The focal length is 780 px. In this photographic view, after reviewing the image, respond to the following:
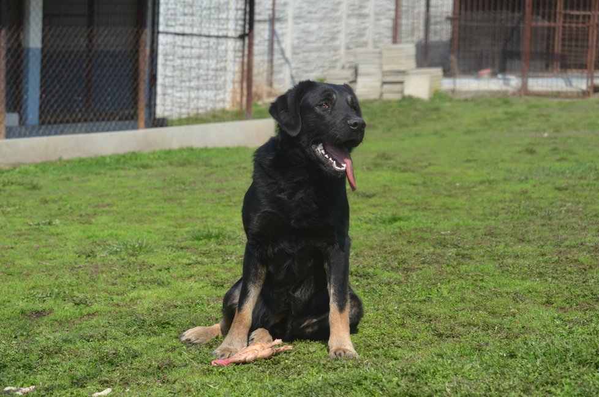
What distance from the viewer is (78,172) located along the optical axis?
12.0 metres

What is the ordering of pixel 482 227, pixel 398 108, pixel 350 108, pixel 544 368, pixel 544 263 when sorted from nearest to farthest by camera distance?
1. pixel 544 368
2. pixel 350 108
3. pixel 544 263
4. pixel 482 227
5. pixel 398 108

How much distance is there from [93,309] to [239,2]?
1603 centimetres

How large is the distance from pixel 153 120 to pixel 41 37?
102 inches

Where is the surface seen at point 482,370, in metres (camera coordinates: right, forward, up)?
(0.91, 3.89, -0.86)

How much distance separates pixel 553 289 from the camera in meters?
5.84

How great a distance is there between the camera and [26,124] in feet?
47.9

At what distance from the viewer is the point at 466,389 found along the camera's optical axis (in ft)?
11.9

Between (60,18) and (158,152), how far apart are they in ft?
13.5

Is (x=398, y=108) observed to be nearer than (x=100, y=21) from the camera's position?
No

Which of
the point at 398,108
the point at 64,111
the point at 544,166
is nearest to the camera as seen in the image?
the point at 544,166

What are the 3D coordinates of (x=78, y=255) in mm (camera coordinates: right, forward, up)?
(-2049, 7281, -531)

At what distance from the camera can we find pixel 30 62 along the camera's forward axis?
14.5 meters

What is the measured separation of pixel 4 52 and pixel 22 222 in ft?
14.1

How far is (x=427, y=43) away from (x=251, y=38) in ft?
35.5

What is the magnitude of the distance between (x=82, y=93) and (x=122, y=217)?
7792 mm

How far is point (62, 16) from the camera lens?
52.0ft

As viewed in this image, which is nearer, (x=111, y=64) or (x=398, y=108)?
(x=111, y=64)

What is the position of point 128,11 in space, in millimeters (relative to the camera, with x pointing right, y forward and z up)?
(-3624, 16609, 3948)

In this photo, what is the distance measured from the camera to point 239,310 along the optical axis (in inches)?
185

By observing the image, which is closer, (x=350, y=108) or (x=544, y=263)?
(x=350, y=108)

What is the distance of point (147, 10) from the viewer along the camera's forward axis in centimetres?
1538

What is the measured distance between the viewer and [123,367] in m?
4.43
